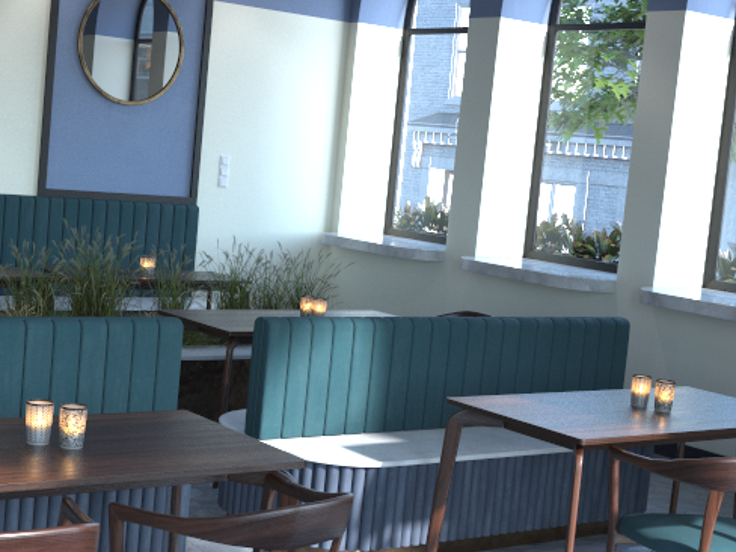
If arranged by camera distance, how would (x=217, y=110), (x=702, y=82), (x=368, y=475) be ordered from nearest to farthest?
(x=368, y=475)
(x=702, y=82)
(x=217, y=110)

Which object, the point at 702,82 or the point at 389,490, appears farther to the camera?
the point at 702,82

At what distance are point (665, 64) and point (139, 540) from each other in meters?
4.98

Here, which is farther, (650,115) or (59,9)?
(59,9)

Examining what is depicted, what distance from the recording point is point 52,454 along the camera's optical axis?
3628 millimetres

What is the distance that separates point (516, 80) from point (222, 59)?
2.21 meters

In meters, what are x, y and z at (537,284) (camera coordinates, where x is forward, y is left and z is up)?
(9.08, -1.14, -0.06)

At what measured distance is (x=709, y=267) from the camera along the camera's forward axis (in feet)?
28.2

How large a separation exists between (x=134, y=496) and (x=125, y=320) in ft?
2.36

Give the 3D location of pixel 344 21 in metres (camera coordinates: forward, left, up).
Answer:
(10.71, 0.19, 2.03)

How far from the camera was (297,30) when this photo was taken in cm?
1044

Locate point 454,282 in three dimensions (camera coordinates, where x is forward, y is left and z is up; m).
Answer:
(9.71, -0.62, -0.05)

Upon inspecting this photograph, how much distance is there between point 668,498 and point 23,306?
3558 millimetres

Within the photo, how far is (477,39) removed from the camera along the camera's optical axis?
9581 mm

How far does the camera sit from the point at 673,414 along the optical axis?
17.4 feet

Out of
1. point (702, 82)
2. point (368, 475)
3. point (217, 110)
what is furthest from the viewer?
point (217, 110)

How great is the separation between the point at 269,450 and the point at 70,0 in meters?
6.06

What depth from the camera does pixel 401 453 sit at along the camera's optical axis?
5490 mm

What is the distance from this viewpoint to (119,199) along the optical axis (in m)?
9.63

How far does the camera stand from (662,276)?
8.37 meters

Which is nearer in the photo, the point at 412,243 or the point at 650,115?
the point at 650,115

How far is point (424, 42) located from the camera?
424 inches

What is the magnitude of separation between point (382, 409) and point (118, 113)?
4520 mm
